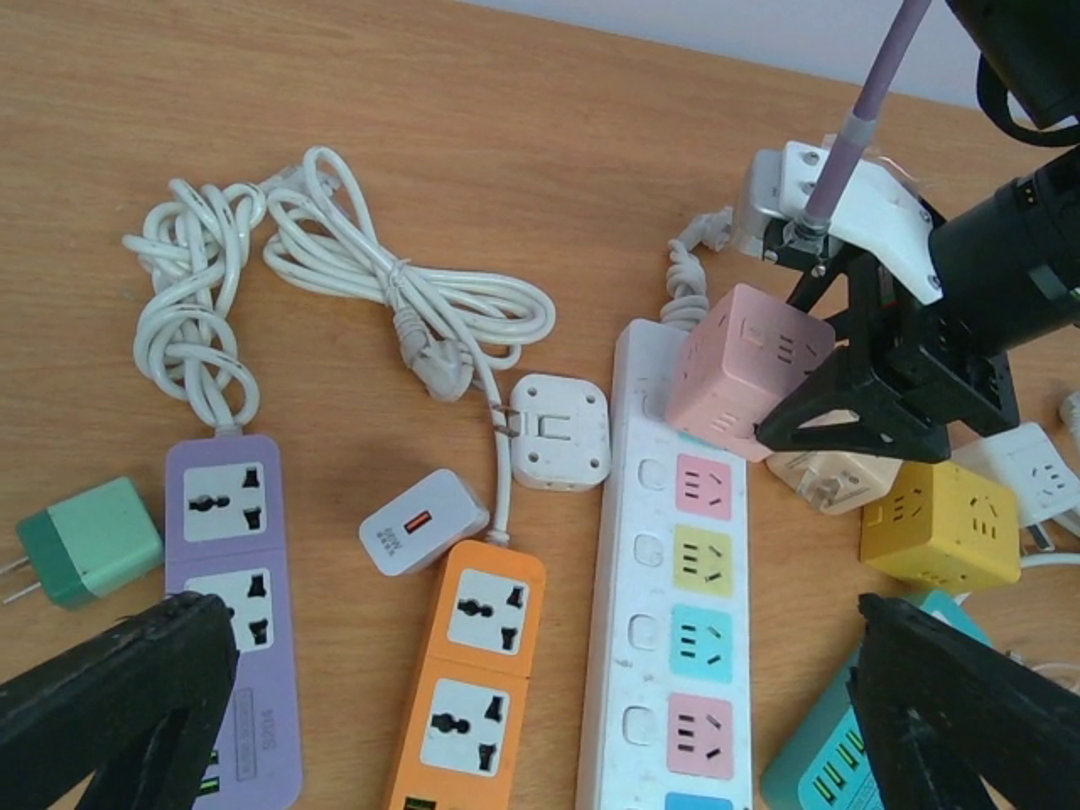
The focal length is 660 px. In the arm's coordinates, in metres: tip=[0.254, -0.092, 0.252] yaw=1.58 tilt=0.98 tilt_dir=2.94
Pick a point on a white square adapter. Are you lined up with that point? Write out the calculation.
White square adapter: at (436, 513)
Spot straight below the gripper: (382, 712)
Error right in the picture ≈ 0.009 m
Error up in the picture ≈ 0.078 m
Picture right, in the arm's axes = (cos(yaw), sin(yaw)) = (cos(1.58), sin(1.58)) = (-0.009, 1.000)
Picture up, in the arm's axes = (-sin(yaw), cos(yaw)) = (-1.000, -0.009)
Move = error right × picture right + error up × picture up = 0.009 × (-0.009, 1.000) + 0.078 × (-1.000, -0.009) = (-0.078, 0.008) m
Goal = tip + move = (0.254, -0.092) + (-0.078, 0.008) = (0.176, -0.084) m
Distance to move = √((-0.078)² + 0.008²) = 0.078 m
Lined up (within 0.02 m)? 0.078 ≥ 0.02, so no
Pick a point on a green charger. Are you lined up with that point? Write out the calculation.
Green charger: at (95, 540)
Spot straight below the gripper: (382, 712)
Error right in the picture ≈ -0.129 m
Error up in the picture ≈ 0.059 m
Picture right, in the arm's axes = (cos(yaw), sin(yaw)) = (cos(1.58), sin(1.58)) = (-0.009, 1.000)
Picture up, in the arm's axes = (-sin(yaw), cos(yaw)) = (-1.000, -0.009)
Move = error right × picture right + error up × picture up = -0.129 × (-0.009, 1.000) + 0.059 × (-1.000, -0.009) = (-0.058, -0.130) m
Goal = tip + move = (0.254, -0.092) + (-0.058, -0.130) = (0.196, -0.222) m
Distance to move = √((-0.058)² + (-0.130)²) = 0.142 m
Lined up (within 0.02 m)? 0.142 ≥ 0.02, so no
